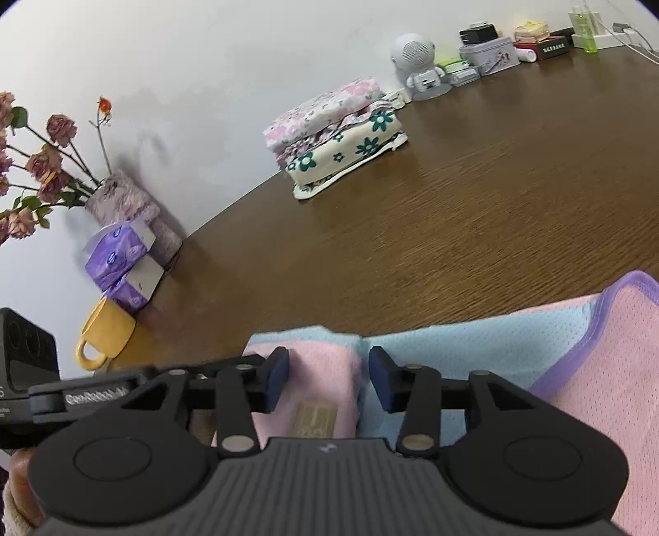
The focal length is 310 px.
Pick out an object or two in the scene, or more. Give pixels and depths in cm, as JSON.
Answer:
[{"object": "table", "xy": [473, 214], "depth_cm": 22.0}, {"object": "pink-and-blue cloth", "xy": [317, 371], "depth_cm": 15.4}]

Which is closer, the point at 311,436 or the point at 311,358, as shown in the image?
the point at 311,436

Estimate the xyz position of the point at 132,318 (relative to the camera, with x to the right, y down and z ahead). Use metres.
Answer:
(-0.373, 0.077, 0.491)

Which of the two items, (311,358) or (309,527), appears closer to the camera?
(309,527)

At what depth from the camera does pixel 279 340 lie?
0.186 meters

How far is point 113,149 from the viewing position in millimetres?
546

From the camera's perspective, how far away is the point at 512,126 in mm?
276

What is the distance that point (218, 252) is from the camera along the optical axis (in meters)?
0.477

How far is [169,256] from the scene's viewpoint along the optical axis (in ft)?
2.026

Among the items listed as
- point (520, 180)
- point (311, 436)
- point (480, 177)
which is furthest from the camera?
point (480, 177)

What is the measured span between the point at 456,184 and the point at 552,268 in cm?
13.5

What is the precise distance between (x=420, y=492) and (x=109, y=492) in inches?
2.16

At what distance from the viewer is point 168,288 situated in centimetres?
50.7

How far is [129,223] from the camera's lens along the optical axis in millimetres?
476

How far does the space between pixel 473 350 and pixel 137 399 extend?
0.491ft

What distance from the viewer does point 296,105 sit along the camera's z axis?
0.543 meters

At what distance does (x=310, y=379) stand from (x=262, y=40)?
60.3 centimetres

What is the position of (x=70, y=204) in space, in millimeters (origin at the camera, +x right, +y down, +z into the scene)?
(-571, -163, 483)
